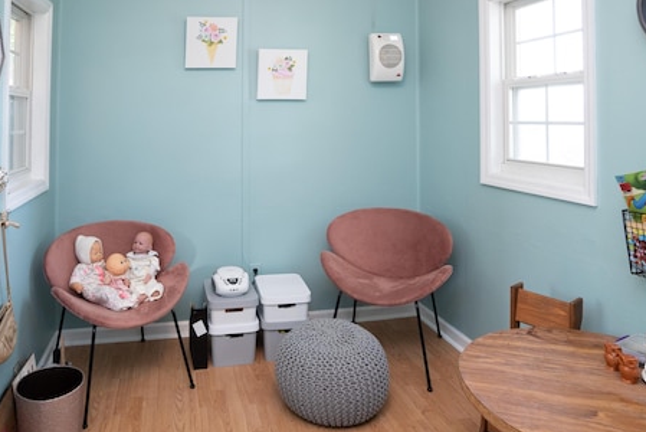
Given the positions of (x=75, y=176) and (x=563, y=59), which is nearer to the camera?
(x=563, y=59)

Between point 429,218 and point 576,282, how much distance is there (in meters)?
1.06

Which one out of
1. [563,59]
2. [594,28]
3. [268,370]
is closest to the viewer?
[594,28]

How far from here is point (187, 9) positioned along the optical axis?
3354 mm

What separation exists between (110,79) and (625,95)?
2813mm

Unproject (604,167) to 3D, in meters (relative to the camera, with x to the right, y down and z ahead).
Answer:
(1.16, -0.20, 2.19)

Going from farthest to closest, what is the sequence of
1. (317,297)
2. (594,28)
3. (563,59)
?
(317,297)
(563,59)
(594,28)

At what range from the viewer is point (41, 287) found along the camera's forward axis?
2962 millimetres

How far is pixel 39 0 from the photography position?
2.74m

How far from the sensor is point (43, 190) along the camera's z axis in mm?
2994

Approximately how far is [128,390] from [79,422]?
1.78 feet

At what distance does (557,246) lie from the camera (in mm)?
2488

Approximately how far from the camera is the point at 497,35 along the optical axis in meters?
2.91

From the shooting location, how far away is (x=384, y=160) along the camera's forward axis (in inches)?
146

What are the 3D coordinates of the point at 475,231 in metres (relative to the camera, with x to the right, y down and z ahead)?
(0.89, 0.09, 3.14)

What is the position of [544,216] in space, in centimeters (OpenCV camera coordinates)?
(106, 0, 256)

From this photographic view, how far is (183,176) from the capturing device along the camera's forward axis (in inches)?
136

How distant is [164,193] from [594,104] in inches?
98.2

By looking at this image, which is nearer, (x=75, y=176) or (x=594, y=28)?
(x=594, y=28)

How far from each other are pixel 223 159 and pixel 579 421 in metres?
2.63

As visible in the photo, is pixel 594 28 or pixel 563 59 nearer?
pixel 594 28

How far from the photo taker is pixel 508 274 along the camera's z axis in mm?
2853

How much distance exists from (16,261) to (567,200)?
2.51 metres
